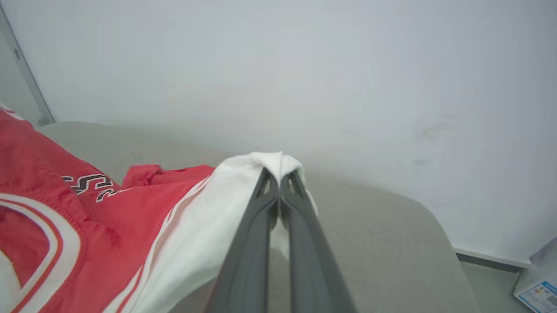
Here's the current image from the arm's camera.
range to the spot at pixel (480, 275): 22in
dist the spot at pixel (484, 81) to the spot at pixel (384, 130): 9in
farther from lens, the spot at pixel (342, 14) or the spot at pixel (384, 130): the spot at pixel (384, 130)
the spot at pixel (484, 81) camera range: 18in
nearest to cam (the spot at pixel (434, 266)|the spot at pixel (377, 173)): the spot at pixel (434, 266)
